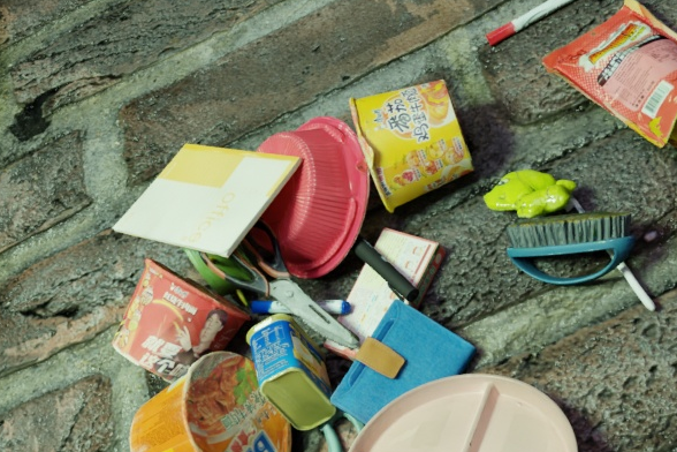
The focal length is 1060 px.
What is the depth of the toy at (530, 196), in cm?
114.8
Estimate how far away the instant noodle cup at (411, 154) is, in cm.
119.8
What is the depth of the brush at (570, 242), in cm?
109.1
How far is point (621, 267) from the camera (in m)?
1.095
